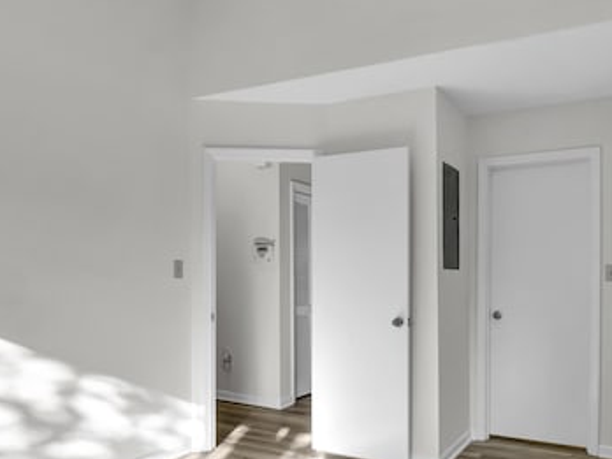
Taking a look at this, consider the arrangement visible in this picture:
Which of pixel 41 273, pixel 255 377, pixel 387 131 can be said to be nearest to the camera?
pixel 41 273

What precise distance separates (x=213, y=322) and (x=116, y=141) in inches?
51.6

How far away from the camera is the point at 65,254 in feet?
10.9

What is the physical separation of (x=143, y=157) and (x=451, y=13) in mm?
2000

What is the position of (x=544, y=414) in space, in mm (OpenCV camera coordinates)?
(1721, 1330, 3980)

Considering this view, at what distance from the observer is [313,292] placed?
394cm

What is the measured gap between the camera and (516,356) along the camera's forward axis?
13.5 feet

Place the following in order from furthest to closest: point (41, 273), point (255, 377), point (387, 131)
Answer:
point (255, 377)
point (387, 131)
point (41, 273)

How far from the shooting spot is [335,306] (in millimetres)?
3846

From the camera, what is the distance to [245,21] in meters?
3.88

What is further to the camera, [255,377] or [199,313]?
[255,377]

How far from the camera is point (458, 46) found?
10.0 feet

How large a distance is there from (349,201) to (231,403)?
262 centimetres

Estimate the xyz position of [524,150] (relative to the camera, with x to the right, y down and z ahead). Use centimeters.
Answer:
(155, -55, 407)

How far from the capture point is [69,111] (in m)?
3.40

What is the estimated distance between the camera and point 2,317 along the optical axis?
3.00 meters

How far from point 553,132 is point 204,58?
2401 mm

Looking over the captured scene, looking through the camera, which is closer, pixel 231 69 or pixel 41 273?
pixel 41 273

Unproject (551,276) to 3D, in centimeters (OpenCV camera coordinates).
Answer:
(175, 34, 401)

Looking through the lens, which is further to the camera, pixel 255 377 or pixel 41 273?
pixel 255 377

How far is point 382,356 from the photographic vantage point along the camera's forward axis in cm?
363

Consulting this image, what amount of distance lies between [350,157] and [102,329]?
1.82 metres

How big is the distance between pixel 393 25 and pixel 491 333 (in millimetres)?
2280
